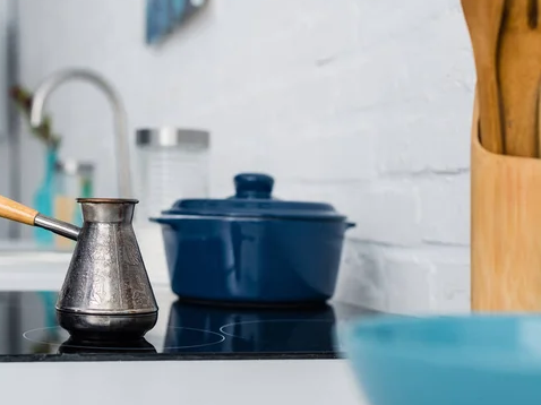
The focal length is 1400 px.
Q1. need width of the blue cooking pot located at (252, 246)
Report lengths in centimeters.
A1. Around 19 cm

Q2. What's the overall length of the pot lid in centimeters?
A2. Around 19 cm

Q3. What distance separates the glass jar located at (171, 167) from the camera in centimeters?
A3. Around 194 cm

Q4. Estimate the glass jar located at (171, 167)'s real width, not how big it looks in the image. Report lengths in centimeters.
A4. Around 11 cm

